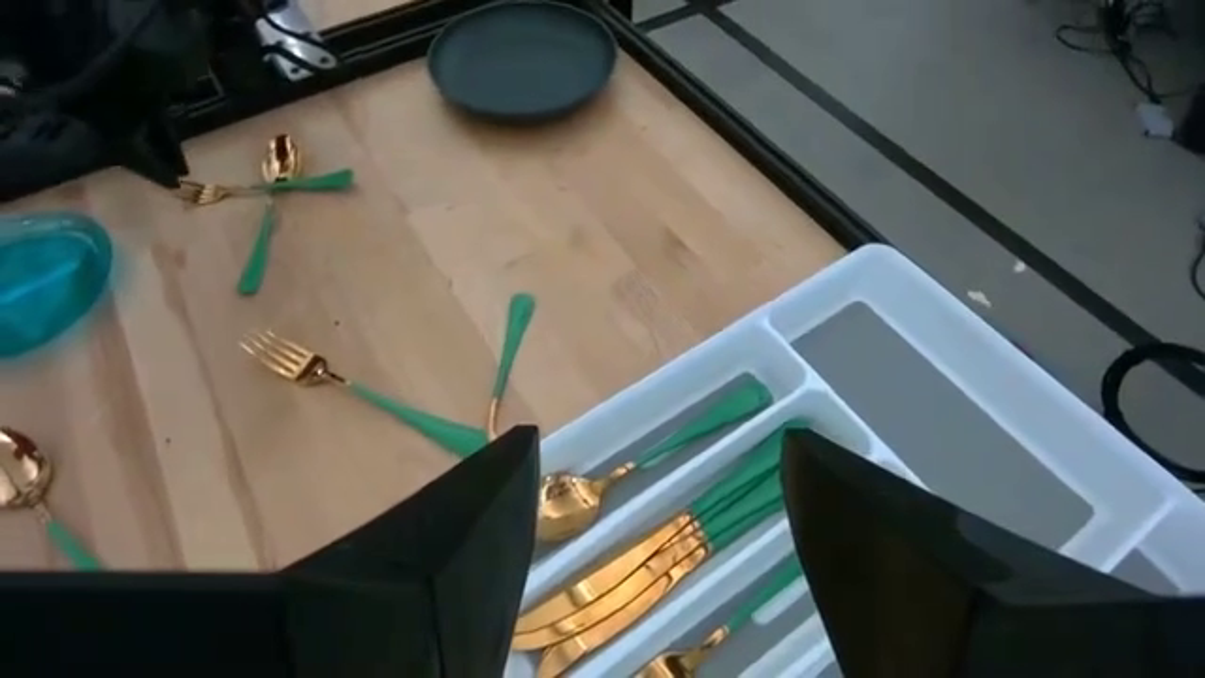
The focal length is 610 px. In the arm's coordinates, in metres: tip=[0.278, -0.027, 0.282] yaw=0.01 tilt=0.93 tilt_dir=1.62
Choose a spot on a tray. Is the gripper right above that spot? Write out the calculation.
Tray: pixel (942, 377)
Going straight down, the gripper lands at: (650, 638)
Offset right in the image ≈ 0.222 m
Offset up in the image ≈ 0.175 m
Image right, in the arm's axes = (cos(yaw), sin(yaw)) = (cos(0.01), sin(0.01)) = (1.000, 0.010)
Image up, in the arm's axes = (-sin(yaw), cos(yaw)) = (-0.010, 1.000)
Move = offset right × image right + offset up × image up = 0.222 × (1.000, 0.010) + 0.175 × (-0.010, 1.000) = (0.220, 0.177) m
Goal = tip + move = (0.278, -0.027) + (0.220, 0.177) = (0.498, 0.150) m
Length of the move = √(0.220² + 0.177²) = 0.282 m
Lined up (within 0.02 m)? 0.282 ≥ 0.02, so no
